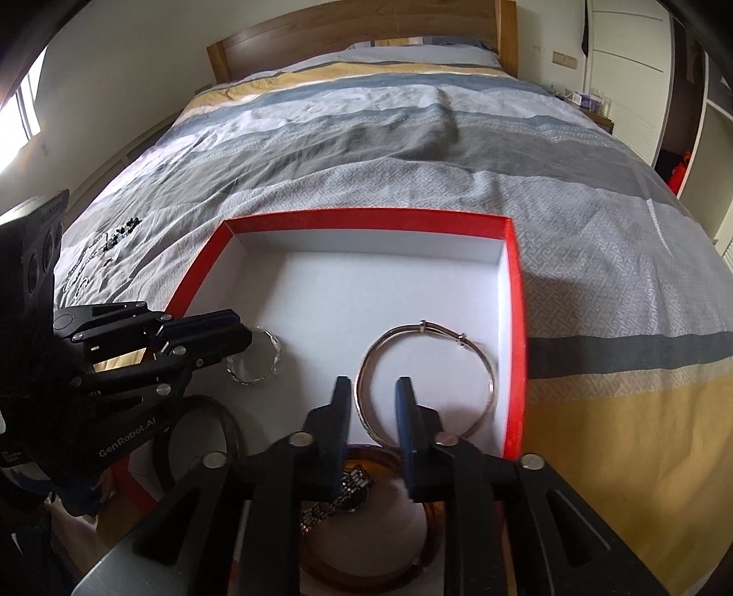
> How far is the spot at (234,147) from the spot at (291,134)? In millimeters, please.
Best guess: 128 millimetres.
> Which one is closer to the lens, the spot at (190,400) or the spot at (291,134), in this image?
Looks like the spot at (190,400).
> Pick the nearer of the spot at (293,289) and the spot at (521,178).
The spot at (293,289) is closest.
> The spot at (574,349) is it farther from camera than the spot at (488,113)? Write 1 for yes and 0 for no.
0
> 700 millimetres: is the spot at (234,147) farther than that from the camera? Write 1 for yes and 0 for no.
0
